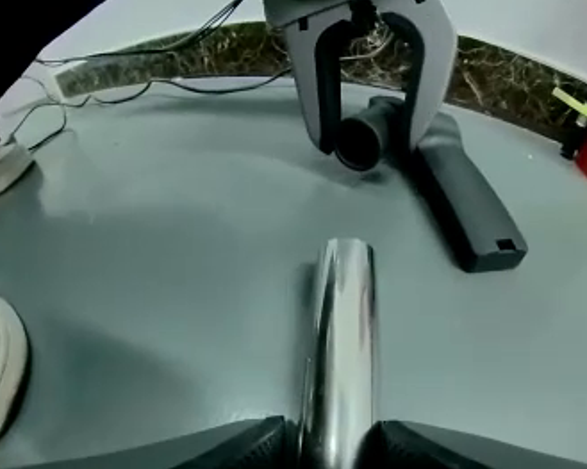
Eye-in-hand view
Tell me the distance from the viewpoint to the tube seen at (339, 345). Measure in mm. Just the number.
Answer:
100
Looking at this photo, what's the depth of pixel (534, 229) in mm? Just the number.
Answer:
176
How much distance lies between pixel (220, 116) and the tube seen at (339, 345), point to point in mm? Just the number.
Answer:
343
How much distance separates the camera from pixel (529, 287) in mm? Just the number.
Answer:
137
am i right that pixel (316, 90) is further from camera than pixel (398, 68)
Reply YES or NO.
Answer:
NO.
What depth would a depth sensor at the camera report for pixel (293, 282) in mm? Just the number.
Answer:
159
